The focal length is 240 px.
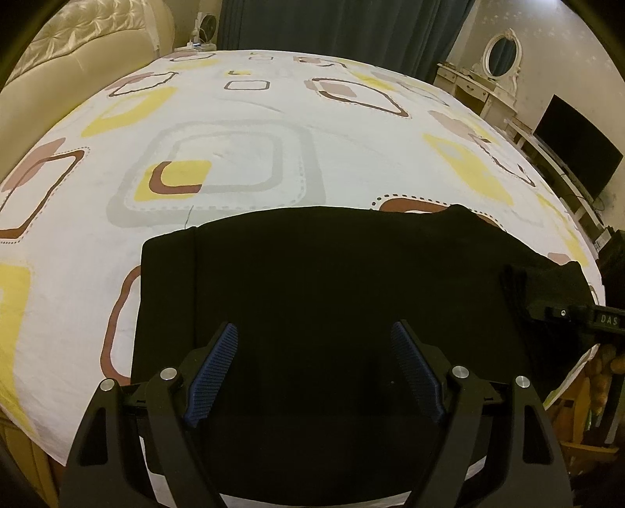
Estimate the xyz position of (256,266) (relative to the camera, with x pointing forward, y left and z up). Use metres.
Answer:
(0.143, 0.036, -0.003)

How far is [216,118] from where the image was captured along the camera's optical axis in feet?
1.016

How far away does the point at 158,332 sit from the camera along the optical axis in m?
0.110

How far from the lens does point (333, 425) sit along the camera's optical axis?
9.8cm

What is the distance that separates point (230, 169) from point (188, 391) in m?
0.230

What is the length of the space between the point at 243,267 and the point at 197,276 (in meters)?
0.030

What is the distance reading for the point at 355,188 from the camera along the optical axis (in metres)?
0.248

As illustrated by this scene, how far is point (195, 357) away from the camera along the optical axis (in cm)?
7.8

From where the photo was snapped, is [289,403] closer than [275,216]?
Yes

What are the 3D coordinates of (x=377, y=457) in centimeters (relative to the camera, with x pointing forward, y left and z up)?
(8.7, -3.2, -9.8)

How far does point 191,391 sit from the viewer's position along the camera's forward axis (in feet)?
0.198

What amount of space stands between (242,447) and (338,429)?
4.7 centimetres

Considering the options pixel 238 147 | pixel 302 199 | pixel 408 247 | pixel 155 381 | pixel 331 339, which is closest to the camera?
pixel 155 381

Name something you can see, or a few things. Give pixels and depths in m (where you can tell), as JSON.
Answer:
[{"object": "oval mirror", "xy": [500, 54]}, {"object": "dark screen", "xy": [578, 148]}, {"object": "cream padded headboard", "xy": [78, 47]}, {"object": "patterned bed sheet", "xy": [273, 117], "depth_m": 0.333}, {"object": "dark curtain", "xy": [331, 27]}]

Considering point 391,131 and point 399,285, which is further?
point 391,131

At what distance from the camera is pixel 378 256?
16.6 centimetres

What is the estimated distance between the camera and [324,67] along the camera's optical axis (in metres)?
0.716

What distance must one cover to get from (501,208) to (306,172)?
345 mm
